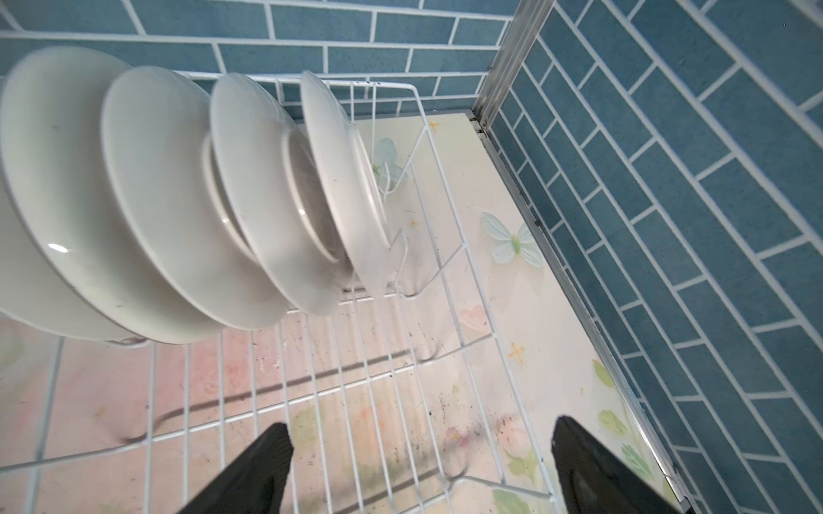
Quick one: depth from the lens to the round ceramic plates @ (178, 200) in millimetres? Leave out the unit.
180
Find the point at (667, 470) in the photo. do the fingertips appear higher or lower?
higher
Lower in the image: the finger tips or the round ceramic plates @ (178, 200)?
the finger tips
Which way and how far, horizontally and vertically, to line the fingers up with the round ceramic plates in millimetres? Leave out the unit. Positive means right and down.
-148, -42
